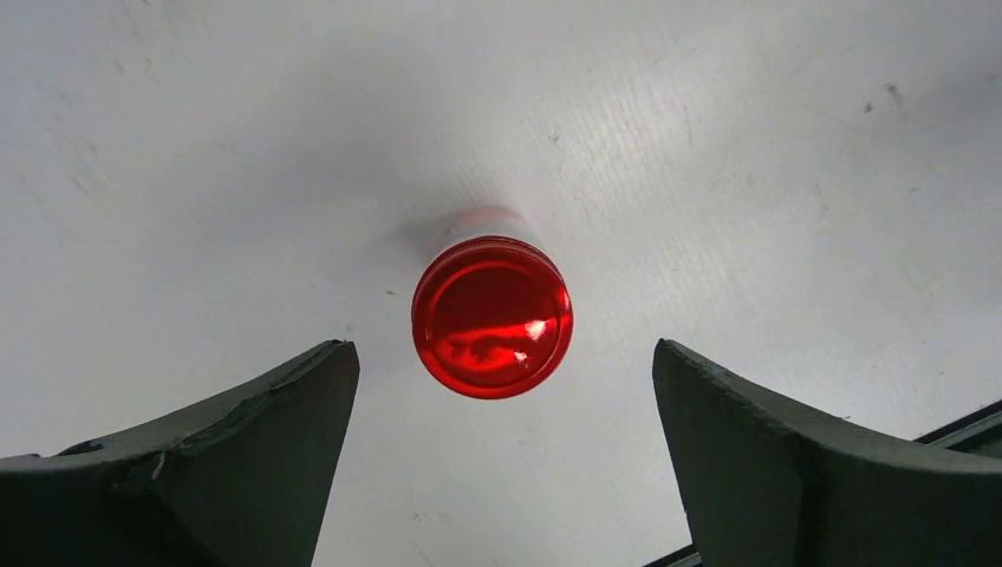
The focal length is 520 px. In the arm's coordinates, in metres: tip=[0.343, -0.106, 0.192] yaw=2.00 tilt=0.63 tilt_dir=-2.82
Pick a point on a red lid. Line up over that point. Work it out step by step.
Red lid: at (492, 319)
Going straight down, the gripper lands at: (494, 303)
Offset right in the picture ≈ -0.001 m
Offset up in the picture ≈ -0.006 m
Picture right, in the arm's axes = (cos(yaw), sin(yaw)) = (cos(2.00), sin(2.00)) = (-0.416, 0.909)
Picture up, in the arm's axes = (-sin(yaw), cos(yaw)) = (-0.909, -0.416)
Move = offset right * picture right + offset up * picture up = -0.001 * (-0.416, 0.909) + (-0.006) * (-0.909, -0.416) = (0.006, 0.002) m
Goal = tip + move = (0.343, -0.106) + (0.006, 0.002) = (0.349, -0.104) m
Length of the move = sqrt(0.006^2 + 0.002^2) = 0.006 m
Lined up to begin with (within 0.02 m)? 0.006 < 0.02, so yes
